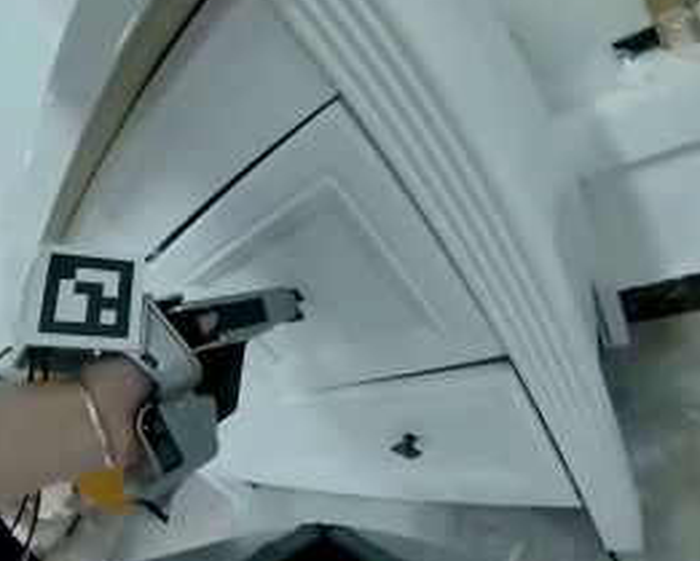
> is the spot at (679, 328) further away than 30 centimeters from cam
Yes.
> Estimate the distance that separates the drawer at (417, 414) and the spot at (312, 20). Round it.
34 centimeters.
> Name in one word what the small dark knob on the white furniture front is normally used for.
Pulling
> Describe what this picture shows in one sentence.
A person's hand holds a grey gripper with a black-and-white square marker up to the front of a white piece of furniture with panelled fronts and a dark knob.
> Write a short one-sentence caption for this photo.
A hand-held gripper reaches toward a white cabinet front.
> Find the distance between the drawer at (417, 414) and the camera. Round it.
39 centimeters.
